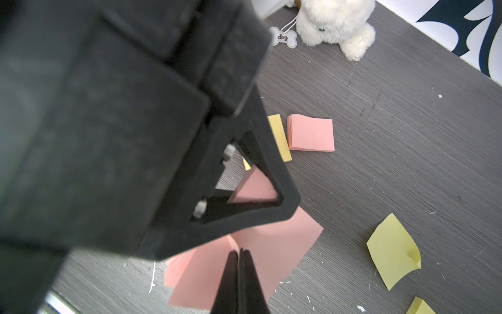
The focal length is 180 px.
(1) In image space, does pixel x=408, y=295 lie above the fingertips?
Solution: No.
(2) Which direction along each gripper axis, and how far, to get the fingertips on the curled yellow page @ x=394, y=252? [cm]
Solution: Right: 23 centimeters, then down: 15 centimeters, then forward: 12 centimeters.
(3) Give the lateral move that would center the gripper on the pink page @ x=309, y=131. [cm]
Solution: Right: 11 centimeters.
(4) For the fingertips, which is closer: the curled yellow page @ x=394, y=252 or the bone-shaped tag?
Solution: The curled yellow page.
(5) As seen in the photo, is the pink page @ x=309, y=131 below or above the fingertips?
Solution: Above.
